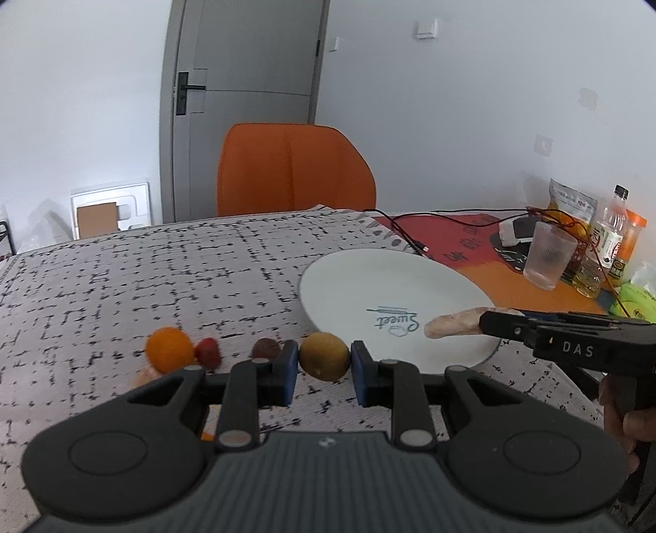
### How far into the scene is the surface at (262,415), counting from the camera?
about 20.1 cm

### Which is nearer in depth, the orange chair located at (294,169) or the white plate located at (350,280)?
the white plate

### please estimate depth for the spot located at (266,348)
about 23.7 cm

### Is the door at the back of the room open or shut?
The door is shut.

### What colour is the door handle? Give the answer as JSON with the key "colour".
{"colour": "black"}

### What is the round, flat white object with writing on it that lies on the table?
A plate

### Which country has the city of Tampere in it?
Tampere is in Finland.

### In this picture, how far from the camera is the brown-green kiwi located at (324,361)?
about 13.6 cm

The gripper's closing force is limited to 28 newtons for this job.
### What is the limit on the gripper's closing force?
The gripper's closing force is limited to 28 newtons.

